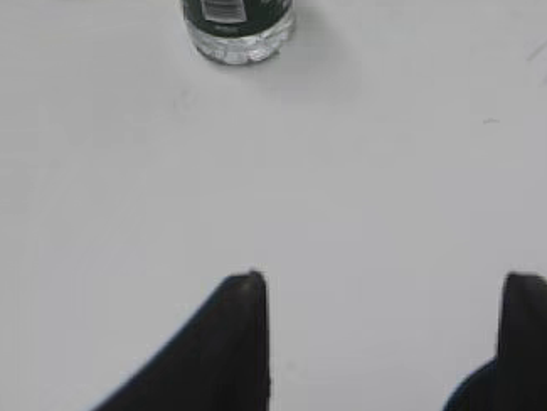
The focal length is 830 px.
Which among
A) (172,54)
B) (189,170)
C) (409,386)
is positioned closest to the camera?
(409,386)

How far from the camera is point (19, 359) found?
0.372 m

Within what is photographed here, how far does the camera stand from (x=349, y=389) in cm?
35.2

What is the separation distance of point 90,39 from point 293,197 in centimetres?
15.3

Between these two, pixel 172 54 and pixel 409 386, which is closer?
pixel 409 386

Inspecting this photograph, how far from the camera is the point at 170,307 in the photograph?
0.377 metres

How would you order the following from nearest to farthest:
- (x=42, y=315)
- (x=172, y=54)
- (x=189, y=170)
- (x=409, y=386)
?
(x=409, y=386)
(x=42, y=315)
(x=189, y=170)
(x=172, y=54)

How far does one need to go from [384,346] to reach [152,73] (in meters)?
0.191

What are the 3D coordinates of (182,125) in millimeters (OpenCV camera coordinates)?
(-46, -41, 426)

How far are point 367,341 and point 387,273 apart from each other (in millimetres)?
33

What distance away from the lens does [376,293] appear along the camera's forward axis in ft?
1.219

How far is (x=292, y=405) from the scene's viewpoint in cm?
35.1

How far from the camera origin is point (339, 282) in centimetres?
37.6

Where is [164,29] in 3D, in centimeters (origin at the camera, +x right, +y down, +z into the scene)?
(-6.1, -9.7, 45.9)

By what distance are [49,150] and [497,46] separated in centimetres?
23.8

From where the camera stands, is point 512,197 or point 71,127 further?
point 71,127

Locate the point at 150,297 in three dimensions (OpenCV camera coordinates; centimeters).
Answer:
(-5.3, 4.0, 38.1)

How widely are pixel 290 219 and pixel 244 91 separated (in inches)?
3.16

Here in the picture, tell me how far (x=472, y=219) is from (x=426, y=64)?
0.095 meters

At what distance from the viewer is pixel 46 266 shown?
39.2 centimetres

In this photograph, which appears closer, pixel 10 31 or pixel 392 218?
pixel 392 218

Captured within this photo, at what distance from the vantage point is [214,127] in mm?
424

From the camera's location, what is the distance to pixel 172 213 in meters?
0.401
